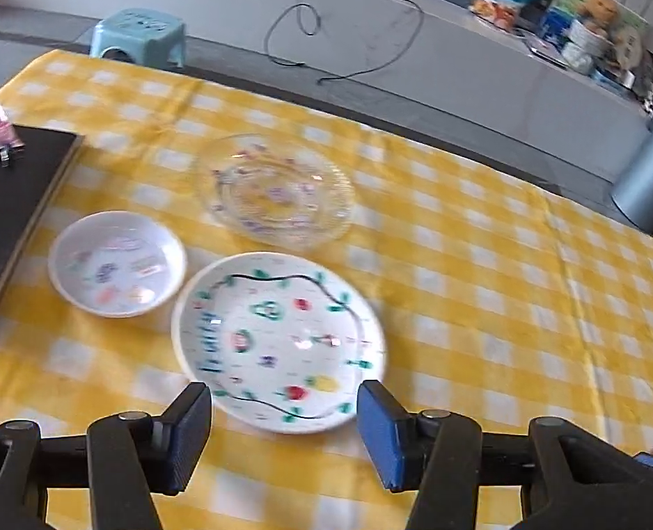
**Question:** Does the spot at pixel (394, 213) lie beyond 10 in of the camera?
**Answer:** yep

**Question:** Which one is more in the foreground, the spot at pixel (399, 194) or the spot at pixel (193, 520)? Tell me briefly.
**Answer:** The spot at pixel (193, 520) sits closer.

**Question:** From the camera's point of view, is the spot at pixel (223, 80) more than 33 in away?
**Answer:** yep

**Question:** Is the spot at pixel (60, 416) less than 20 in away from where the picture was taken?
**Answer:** yep

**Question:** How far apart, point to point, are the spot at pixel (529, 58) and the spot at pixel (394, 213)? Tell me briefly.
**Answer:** Around 50 in, point to point.

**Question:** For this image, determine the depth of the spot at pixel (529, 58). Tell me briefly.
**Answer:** The camera is 57 in from the spot at pixel (529, 58).

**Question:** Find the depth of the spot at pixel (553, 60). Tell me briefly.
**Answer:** The depth is 59 in.

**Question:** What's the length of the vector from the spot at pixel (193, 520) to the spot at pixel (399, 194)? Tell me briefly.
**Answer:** I get 15 in.

